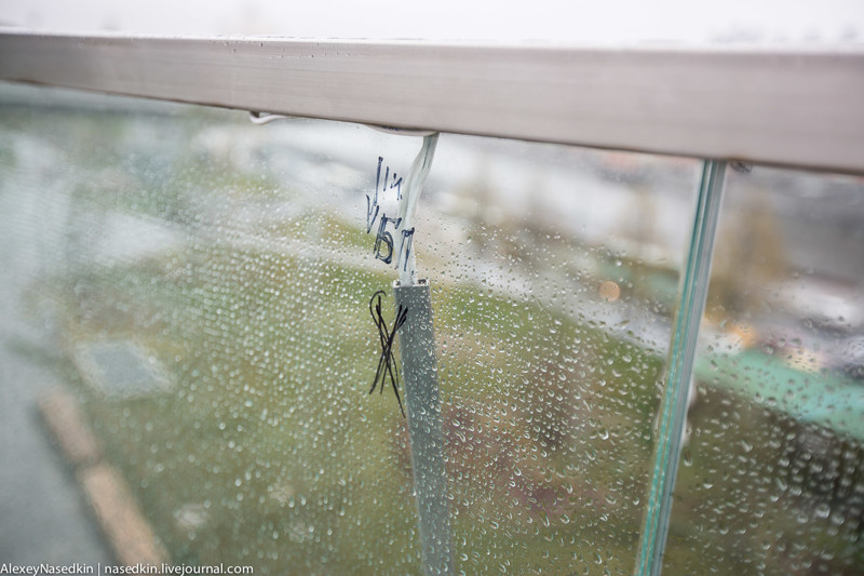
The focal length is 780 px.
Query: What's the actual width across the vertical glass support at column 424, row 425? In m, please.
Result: 0.026 m
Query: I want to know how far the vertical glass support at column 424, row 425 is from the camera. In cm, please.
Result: 66.6 cm
